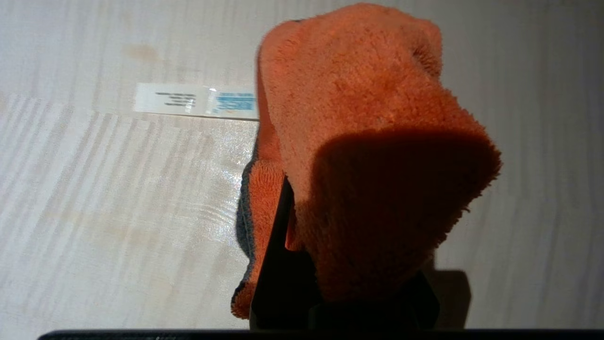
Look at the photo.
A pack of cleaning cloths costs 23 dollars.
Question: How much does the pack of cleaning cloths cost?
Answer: 23 dollars

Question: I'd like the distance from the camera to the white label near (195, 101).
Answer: Depth: 20.0 cm.

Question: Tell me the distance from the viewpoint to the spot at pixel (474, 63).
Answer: 20.0 cm or so.

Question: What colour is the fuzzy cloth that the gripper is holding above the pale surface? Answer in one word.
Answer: Orange

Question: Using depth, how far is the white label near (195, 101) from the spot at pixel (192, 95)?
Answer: 0.5 cm

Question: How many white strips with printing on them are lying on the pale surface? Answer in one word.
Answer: One

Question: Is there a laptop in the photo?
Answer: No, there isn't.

